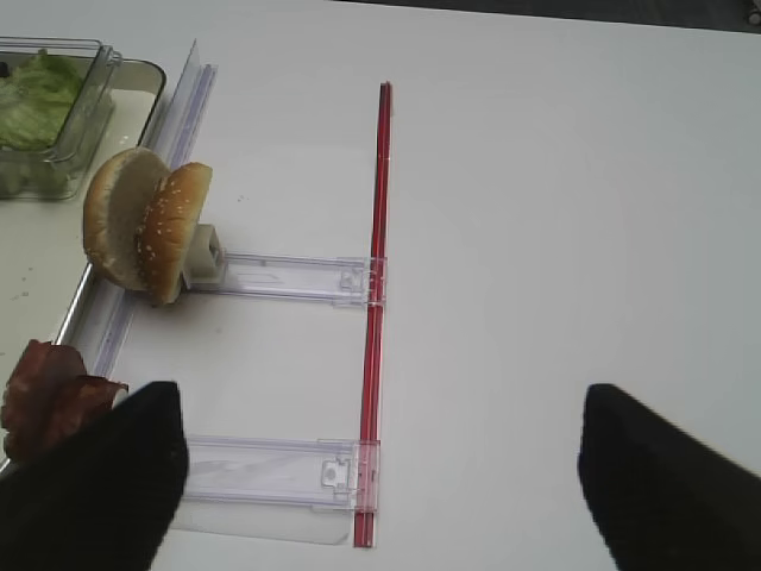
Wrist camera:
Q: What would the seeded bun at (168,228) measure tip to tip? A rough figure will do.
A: I make the seeded bun at (168,228) about 8 cm.
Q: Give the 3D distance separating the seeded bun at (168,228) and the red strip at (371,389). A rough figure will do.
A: Around 15 cm.
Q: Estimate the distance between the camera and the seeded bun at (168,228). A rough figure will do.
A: 33 cm from the camera.
